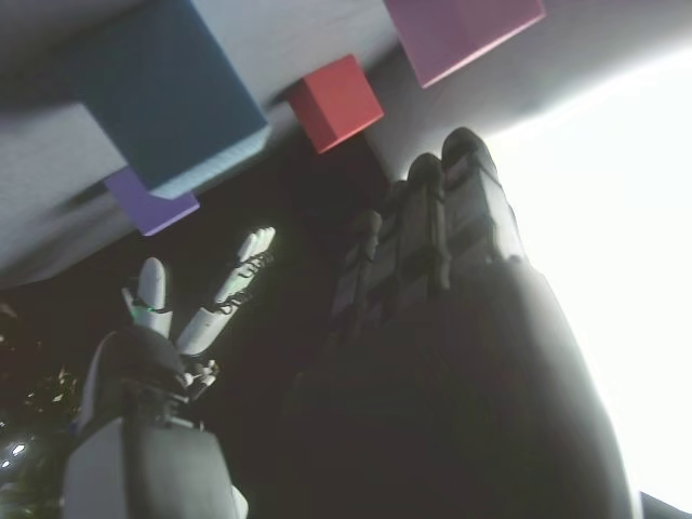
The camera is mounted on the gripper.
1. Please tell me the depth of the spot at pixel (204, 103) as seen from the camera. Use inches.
approximately 4.6 in
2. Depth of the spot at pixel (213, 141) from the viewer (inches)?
approximately 4.6 in
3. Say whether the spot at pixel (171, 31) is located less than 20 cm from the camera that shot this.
yes
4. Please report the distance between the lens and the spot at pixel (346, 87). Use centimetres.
approximately 34.0 cm
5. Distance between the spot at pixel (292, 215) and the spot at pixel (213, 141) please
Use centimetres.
approximately 70.4 cm
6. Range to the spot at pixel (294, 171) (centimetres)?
approximately 79.2 cm
